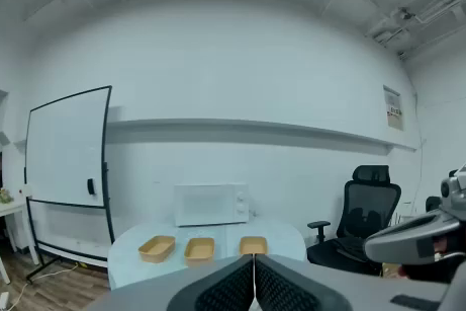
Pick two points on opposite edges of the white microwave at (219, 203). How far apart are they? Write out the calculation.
Real size ≈ 44.6 cm
Opposite edges: (174, 205), (247, 203)
Size in pixels = √((247 − 174)² + (205 − 203)²) = 73 px
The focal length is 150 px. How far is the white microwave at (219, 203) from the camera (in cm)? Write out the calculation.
Distance from the camera = focal length × real size / size in pixels = 150 × 44.6 / 73 = 91.6 cm
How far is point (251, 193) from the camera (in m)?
1.330
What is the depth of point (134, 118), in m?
0.975
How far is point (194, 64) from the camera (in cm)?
102.7
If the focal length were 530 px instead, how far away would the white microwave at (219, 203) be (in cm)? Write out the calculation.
Distance from the camera = focal length × real size / size in pixels = 530 × 44.6 / 73 = 323.8 cm
